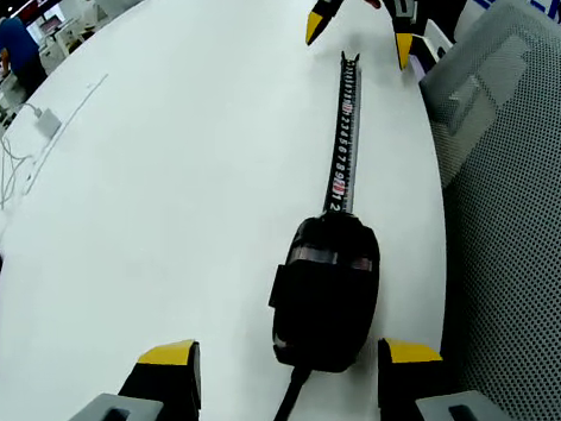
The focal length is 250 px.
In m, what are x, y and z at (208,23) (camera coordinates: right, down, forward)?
(-0.166, -0.409, 0.429)

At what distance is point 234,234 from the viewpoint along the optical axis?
200mm

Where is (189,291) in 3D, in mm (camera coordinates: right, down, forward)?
(-72, 62, 181)

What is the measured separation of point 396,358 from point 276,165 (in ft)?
0.603

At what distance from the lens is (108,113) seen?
12.22 inches

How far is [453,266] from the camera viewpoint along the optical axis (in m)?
0.185

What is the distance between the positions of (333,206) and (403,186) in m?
0.070

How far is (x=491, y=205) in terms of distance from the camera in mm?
163

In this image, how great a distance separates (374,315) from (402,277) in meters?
0.036

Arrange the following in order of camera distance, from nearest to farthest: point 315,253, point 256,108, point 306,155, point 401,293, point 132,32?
point 315,253 < point 401,293 < point 306,155 < point 256,108 < point 132,32

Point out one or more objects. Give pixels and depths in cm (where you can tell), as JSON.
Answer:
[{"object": "grey mesh chair", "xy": [553, 218]}, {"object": "case", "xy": [327, 291], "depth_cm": 9.6}]

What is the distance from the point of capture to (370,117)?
9.74 inches

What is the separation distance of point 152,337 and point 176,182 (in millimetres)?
141

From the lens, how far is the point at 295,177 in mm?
219

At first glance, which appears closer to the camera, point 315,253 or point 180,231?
point 315,253

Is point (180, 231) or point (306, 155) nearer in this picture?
point (180, 231)

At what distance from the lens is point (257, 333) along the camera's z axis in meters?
0.164

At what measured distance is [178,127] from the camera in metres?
0.265
